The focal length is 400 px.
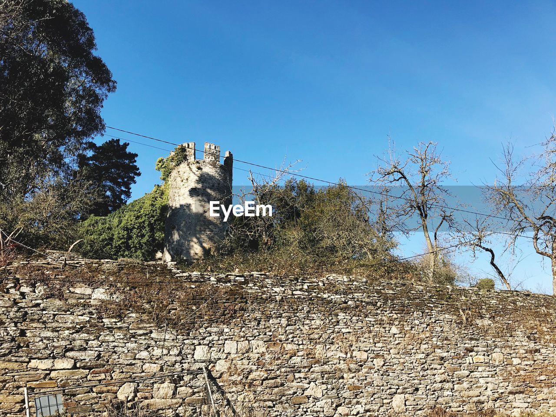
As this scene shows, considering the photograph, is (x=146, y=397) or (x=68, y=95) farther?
(x=68, y=95)

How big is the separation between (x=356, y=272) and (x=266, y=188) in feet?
22.5

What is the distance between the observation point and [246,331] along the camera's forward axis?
30.5 ft

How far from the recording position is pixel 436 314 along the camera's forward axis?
36.4ft

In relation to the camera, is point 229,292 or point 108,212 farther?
point 108,212

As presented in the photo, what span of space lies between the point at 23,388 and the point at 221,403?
386cm

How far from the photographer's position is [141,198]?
1961 cm

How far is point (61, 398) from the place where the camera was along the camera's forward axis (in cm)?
764

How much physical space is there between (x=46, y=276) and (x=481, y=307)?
1146 cm

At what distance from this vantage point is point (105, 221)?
18.7 m

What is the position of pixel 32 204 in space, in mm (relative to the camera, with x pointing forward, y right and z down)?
(13867, -8502, -143)

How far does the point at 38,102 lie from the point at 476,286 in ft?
55.0

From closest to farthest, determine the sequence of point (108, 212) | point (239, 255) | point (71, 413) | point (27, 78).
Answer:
point (71, 413)
point (239, 255)
point (27, 78)
point (108, 212)

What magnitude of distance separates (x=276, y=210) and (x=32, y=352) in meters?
11.5

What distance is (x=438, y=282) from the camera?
13.3 m

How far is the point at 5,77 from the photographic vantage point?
1429 cm

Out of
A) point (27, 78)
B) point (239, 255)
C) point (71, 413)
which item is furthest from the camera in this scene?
point (27, 78)

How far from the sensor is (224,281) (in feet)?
32.2

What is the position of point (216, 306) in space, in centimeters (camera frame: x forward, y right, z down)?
(935, -145, 228)

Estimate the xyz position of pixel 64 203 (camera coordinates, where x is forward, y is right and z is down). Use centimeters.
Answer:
(1638, -874, -22)

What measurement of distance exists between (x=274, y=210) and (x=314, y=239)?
2.41 metres

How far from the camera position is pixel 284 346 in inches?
371

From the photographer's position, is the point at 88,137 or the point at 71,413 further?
the point at 88,137
